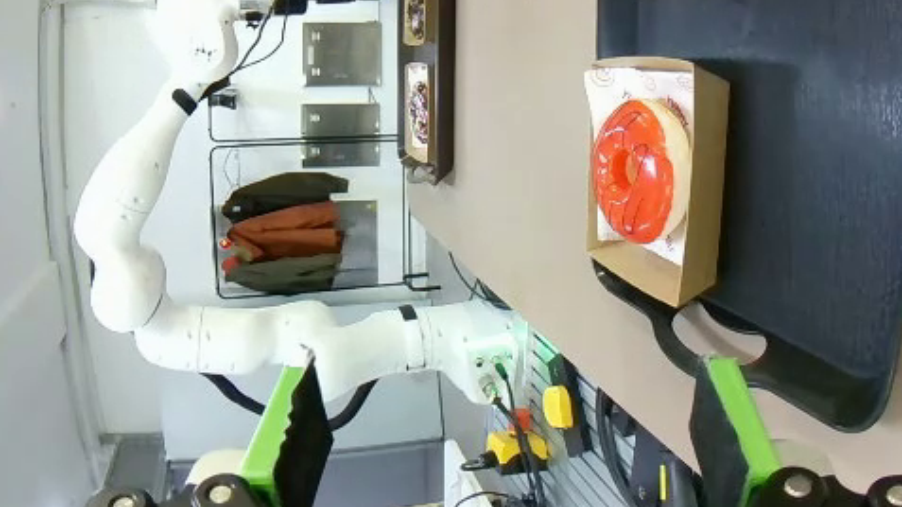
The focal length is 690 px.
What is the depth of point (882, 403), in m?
0.258
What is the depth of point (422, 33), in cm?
100.2
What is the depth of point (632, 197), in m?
0.443
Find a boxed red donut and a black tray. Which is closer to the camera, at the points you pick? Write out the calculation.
Boxed red donut: at (657, 108), depth: about 41.6 cm
Black tray: at (817, 38), depth: about 31.9 cm
Comparison: 31.9 < 41.6
Closer: black tray
